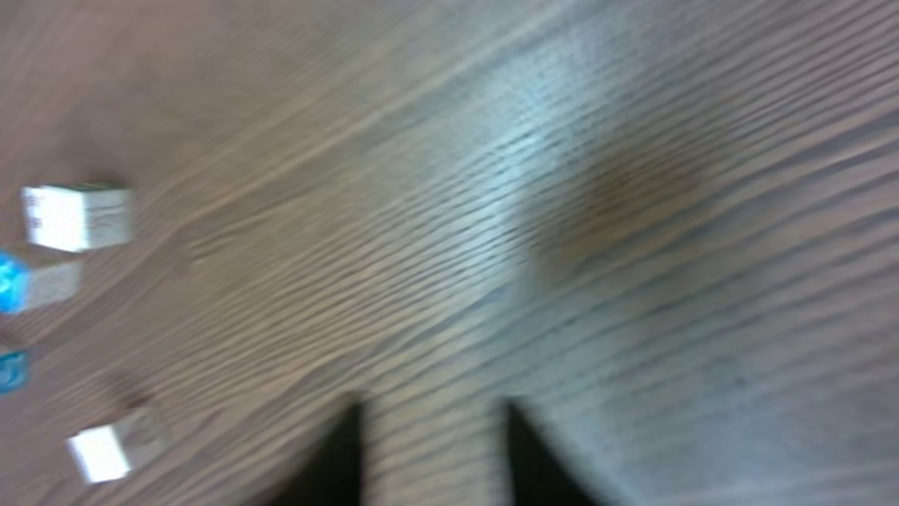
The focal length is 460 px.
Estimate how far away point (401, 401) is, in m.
0.232
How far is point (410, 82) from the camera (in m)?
0.196
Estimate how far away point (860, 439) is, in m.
0.175
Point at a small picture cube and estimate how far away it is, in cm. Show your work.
Pixel: (79, 217)
Endpoints: (76, 185), (81, 251)
Size in the image = sqrt((81 - 76)^2 + (251 - 185)^2) = 66 px
Physical size: about 3.4 cm
Distance = focal length * physical size / size in the image = 460 * 3.4 / 66 = 23.7 cm
